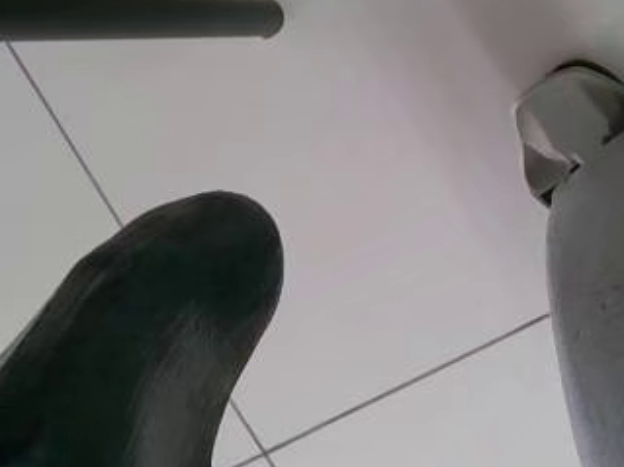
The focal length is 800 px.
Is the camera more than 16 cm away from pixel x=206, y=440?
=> No.
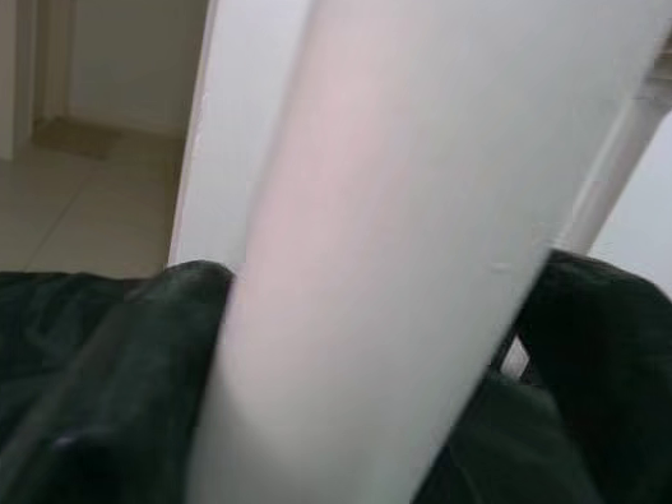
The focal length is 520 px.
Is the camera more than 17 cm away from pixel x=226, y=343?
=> No.
